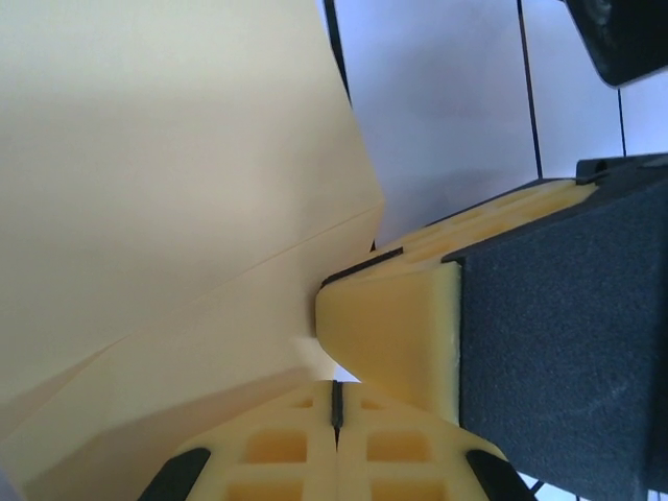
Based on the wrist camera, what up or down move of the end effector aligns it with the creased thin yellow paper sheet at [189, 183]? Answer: up: 1.9 inches
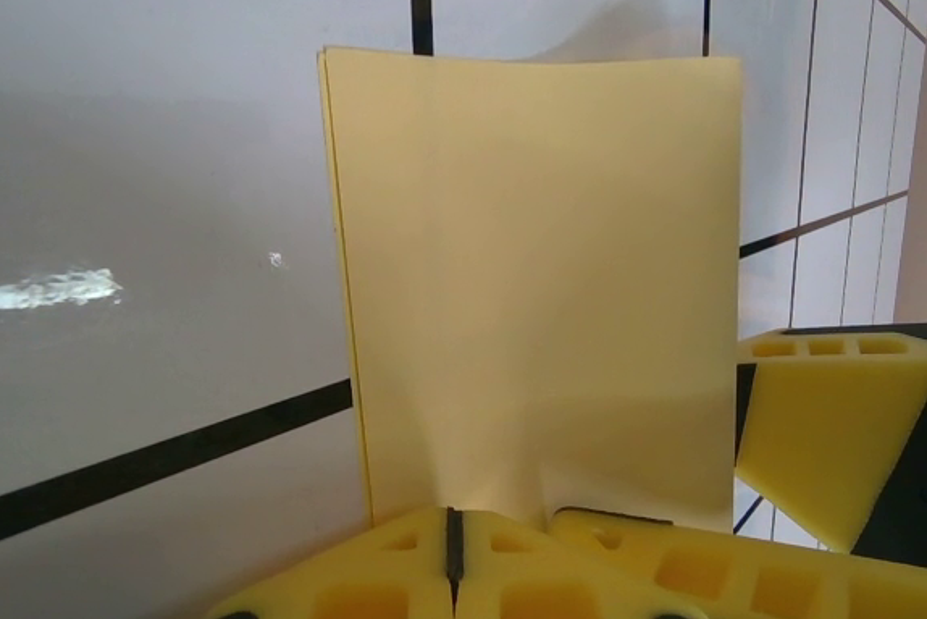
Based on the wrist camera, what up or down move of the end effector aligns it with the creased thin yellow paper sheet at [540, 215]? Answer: up: 1.5 inches
